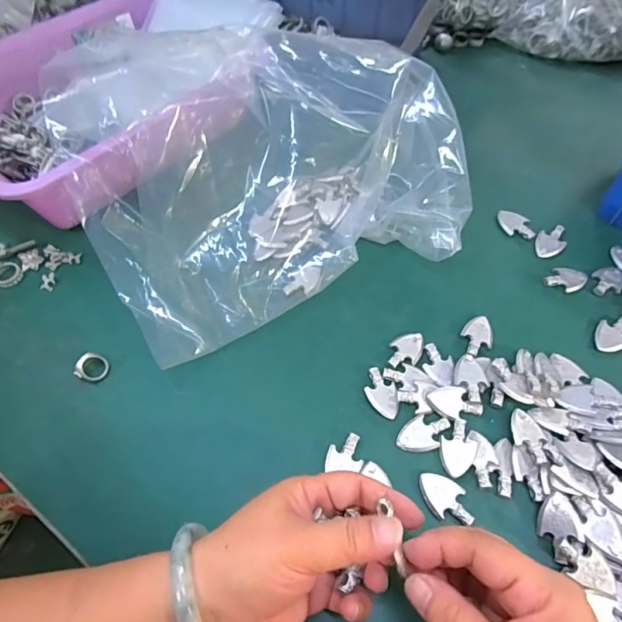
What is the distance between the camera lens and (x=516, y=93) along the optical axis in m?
0.558

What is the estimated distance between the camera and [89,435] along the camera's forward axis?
1.068 feet

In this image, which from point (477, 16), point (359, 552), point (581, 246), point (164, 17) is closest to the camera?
point (359, 552)

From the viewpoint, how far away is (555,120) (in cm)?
53.1

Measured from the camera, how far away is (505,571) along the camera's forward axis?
0.206 m

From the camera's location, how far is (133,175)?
382mm

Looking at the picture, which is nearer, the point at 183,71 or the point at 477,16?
the point at 183,71

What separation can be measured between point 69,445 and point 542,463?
0.333 metres

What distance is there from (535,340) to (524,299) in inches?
1.58

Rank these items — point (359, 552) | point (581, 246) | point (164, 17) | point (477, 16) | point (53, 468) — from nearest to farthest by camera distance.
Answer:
point (359, 552), point (53, 468), point (581, 246), point (164, 17), point (477, 16)

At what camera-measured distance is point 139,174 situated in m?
0.383

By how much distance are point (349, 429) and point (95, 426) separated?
18.7 centimetres

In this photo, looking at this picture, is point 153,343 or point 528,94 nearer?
point 153,343

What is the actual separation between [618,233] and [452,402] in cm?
25.2

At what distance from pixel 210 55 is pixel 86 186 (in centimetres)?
15.0

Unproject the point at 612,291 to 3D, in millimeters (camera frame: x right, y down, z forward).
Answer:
(263, -17, 393)

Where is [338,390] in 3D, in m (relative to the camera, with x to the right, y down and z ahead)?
(0.021, 0.061, 0.342)

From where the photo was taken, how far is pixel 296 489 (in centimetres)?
25.0

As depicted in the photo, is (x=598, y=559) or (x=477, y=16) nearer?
(x=598, y=559)

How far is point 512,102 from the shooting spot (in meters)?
0.550

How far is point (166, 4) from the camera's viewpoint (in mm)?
521

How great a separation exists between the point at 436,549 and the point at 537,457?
12.7cm

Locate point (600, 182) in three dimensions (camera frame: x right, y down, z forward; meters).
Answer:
(0.298, -0.132, 0.464)
